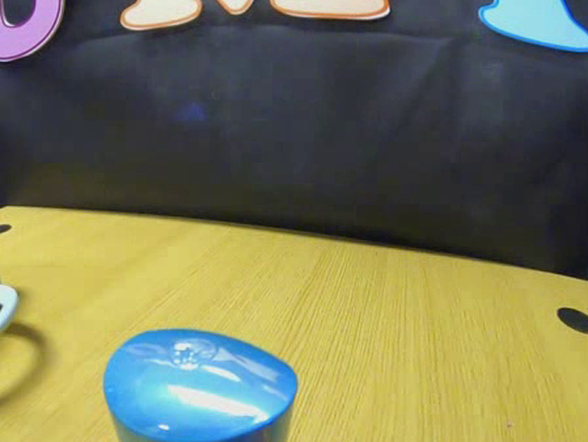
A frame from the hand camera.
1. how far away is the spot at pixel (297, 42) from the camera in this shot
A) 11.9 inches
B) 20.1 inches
B)
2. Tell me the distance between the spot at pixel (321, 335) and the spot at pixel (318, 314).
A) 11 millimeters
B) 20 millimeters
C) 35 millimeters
C)
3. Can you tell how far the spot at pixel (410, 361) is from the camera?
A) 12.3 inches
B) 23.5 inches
A)
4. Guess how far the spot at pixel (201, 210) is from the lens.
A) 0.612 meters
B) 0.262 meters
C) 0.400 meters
A)
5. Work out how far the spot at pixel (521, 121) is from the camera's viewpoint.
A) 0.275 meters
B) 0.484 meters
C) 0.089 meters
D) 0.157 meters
B)
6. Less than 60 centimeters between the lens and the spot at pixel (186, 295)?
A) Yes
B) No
A)
